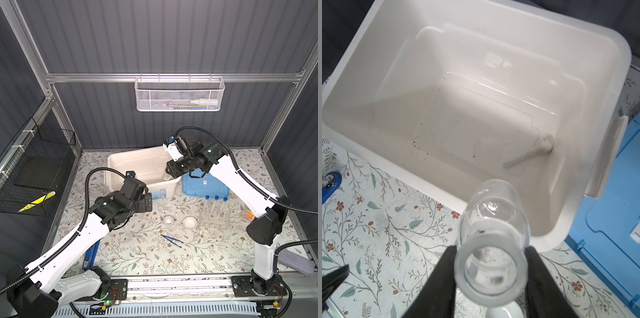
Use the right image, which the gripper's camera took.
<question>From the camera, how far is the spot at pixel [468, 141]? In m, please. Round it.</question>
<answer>The depth is 0.37 meters.</answer>
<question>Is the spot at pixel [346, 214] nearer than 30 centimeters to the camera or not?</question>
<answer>no</answer>
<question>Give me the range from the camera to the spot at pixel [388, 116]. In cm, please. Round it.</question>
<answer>32 centimeters or so.</answer>
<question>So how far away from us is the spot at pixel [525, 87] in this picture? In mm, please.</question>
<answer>Roughly 327 millimeters.</answer>
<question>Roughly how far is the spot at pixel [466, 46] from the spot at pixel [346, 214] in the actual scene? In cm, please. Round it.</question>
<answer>Roughly 40 centimeters in a straight line.</answer>
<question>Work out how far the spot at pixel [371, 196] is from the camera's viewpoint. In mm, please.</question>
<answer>Around 395 millimeters.</answer>
